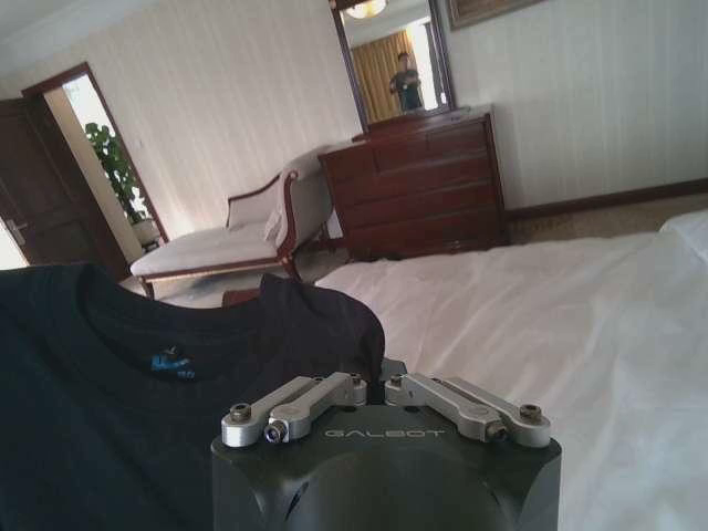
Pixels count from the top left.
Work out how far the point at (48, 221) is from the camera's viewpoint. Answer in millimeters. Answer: 4149 mm
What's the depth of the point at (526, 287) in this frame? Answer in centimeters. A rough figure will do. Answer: 114 cm
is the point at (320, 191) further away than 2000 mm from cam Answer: yes
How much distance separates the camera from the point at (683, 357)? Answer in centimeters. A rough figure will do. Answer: 76 cm
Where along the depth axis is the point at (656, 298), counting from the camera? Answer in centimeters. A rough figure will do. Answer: 94 cm
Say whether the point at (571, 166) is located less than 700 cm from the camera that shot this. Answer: yes
